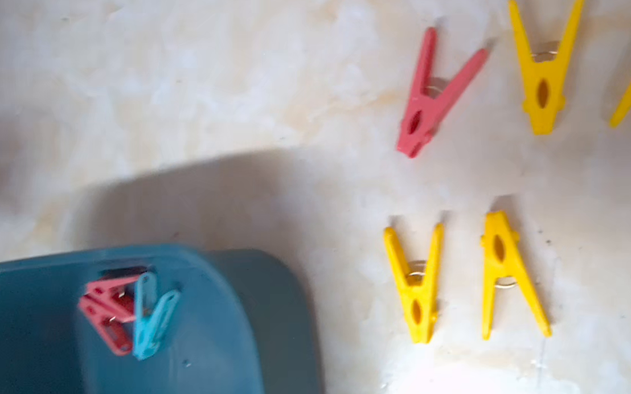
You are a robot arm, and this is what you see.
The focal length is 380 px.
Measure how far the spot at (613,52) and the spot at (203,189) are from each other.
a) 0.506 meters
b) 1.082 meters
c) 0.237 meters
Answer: c
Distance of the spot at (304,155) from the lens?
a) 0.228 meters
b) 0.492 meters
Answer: a
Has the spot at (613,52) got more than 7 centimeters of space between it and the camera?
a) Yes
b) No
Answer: a
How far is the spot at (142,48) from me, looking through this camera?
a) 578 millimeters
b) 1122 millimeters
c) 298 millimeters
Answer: c
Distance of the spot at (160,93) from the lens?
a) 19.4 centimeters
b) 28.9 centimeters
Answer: b
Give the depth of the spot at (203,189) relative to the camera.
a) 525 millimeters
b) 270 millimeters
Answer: b
